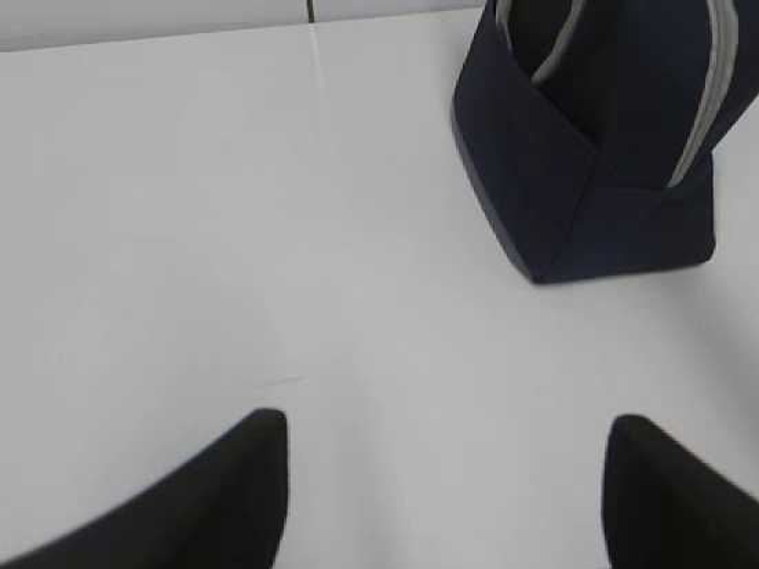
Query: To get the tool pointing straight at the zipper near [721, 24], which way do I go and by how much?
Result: right: 143 millimetres, up: 82 millimetres
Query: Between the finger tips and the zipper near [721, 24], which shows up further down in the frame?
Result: the finger tips
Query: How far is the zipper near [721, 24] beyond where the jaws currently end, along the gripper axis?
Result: 289 millimetres
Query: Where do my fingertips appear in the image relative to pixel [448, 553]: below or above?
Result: above
